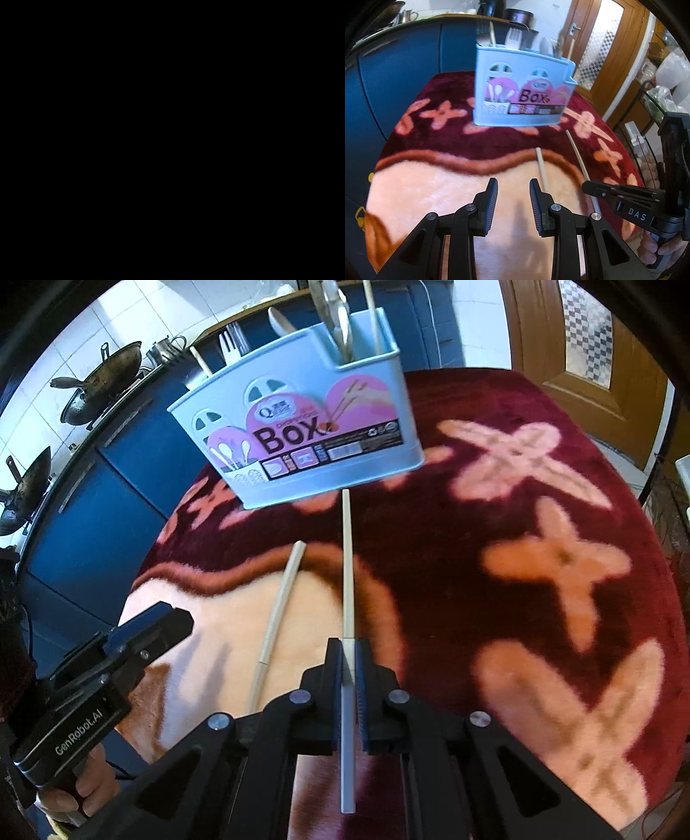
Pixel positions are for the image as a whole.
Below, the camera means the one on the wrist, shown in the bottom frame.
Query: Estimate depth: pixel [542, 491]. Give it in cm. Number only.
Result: 15.1
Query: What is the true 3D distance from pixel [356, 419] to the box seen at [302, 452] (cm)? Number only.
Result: 5.2
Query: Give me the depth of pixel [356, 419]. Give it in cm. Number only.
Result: 17.3
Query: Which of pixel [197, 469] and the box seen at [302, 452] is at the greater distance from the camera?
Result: pixel [197, 469]
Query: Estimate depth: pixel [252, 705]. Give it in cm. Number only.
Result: 14.3
